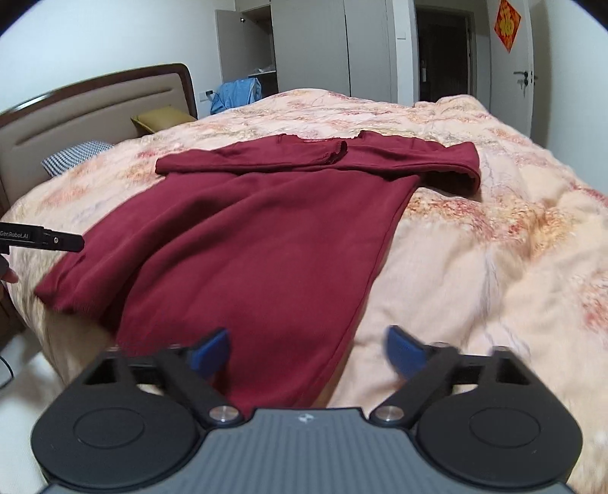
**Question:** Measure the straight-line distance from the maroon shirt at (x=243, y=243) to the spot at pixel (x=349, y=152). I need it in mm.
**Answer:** 261

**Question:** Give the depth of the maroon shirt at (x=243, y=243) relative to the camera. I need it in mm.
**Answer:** 213

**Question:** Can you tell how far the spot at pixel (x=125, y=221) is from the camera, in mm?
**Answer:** 254

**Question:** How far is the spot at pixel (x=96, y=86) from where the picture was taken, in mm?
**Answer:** 1163

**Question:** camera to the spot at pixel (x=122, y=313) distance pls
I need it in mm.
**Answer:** 170

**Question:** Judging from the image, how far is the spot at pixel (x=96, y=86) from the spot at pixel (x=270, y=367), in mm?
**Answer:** 2081

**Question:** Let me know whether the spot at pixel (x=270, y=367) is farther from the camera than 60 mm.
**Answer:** Yes.

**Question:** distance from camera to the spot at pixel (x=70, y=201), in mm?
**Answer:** 427

